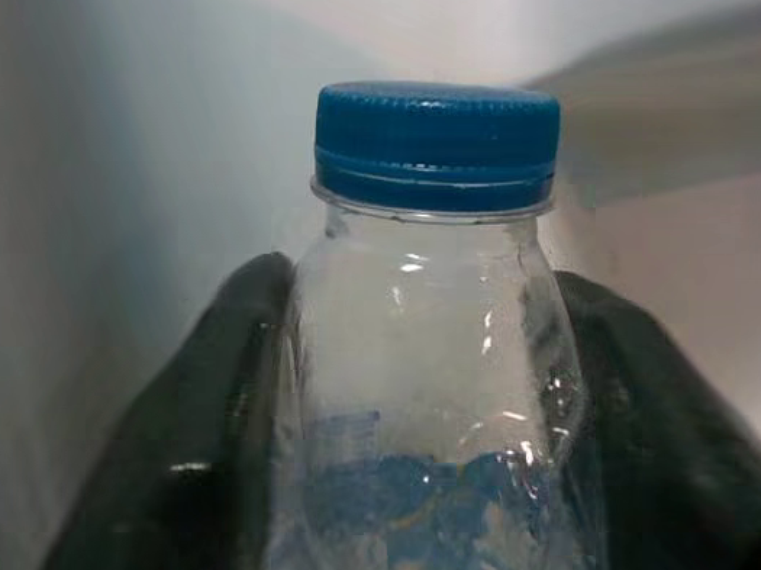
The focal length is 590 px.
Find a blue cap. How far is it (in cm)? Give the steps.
Position in the image: (419, 147)
Edge pixels: (316, 140), (554, 154)
Apparent size = √((554 − 316)² + (154 − 140)²) = 238 px
Actual size ≈ 3.0 cm
Depth = focal length × actual size ÷ apparent size = 590 × 3.0 ÷ 238 = 7.4 cm
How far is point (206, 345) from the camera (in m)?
0.073
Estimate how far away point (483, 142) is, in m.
0.069
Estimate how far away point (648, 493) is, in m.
0.062
